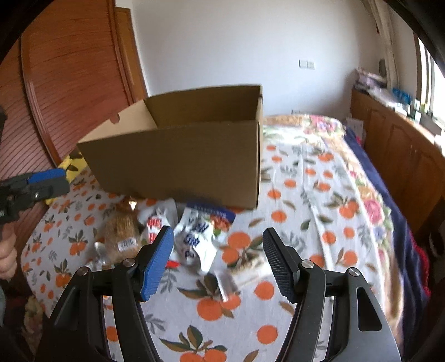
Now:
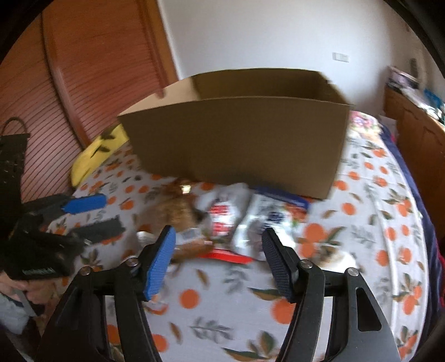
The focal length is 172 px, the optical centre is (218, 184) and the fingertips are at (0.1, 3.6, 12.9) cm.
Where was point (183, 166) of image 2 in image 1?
[133, 185]
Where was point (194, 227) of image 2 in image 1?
[132, 237]
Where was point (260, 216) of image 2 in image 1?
[187, 227]
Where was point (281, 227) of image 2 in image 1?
[205, 236]
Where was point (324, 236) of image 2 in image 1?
[249, 243]
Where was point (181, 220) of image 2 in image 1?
[124, 232]
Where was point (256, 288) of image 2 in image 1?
[183, 288]
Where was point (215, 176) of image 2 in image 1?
[157, 193]
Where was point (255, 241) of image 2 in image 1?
[181, 247]
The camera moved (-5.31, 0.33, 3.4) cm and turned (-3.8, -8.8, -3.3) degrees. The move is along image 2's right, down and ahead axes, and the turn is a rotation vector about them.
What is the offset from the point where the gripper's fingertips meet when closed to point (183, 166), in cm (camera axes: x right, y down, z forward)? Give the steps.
In image 1: (133, 185)
Lens distortion: too large to triangulate
Depth by eye ≈ 24.1 cm
Right of the camera = (x − centre x) × depth / focal length = (183 − 218) × 24.1 / 172 = -4.9 cm
Down from the camera = (y − centre y) × depth / focal length = (166 − 184) × 24.1 / 172 = -2.5 cm
From the fingertips = (right, down, depth) − fingertips = (-4.9, -2.5, 24.1) − (0.1, 3.6, 12.9) = (-5.0, -6.1, 11.2) cm
Between the fingers? no
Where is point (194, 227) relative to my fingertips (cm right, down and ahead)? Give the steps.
In image 1: (132, 237)
Lens distortion: too large to triangulate
Depth by eye ≈ 16.3 cm
Right of the camera ≈ -2.3 cm
Down from the camera ≈ 4.3 cm
From the fingertips = (right, down, depth) − fingertips = (-2.3, 4.3, 16.3) − (0.1, 3.6, 12.9) = (-2.4, 0.7, 3.4) cm
Between the fingers? no
